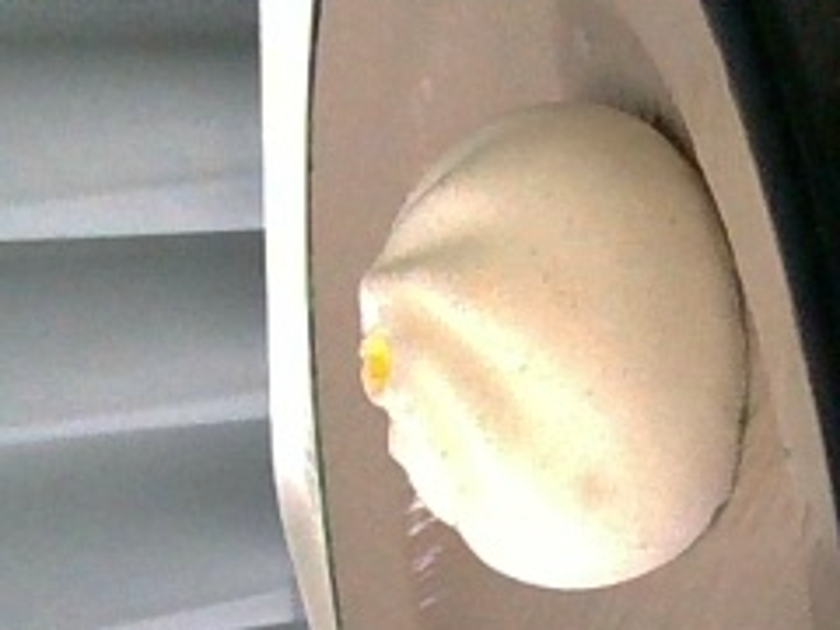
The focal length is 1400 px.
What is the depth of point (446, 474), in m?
0.160
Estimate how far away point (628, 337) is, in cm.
14.7
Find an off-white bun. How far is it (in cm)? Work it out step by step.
Location: (551, 295)
Endpoints: (553, 106), (553, 586)
Apparent size = 586 - 106 = 480 px
True size ~ 5.5 cm
Distance from the camera = focal length * true size / apparent size = 1400 * 5.5 / 480 = 16.0 cm
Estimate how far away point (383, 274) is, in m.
0.161
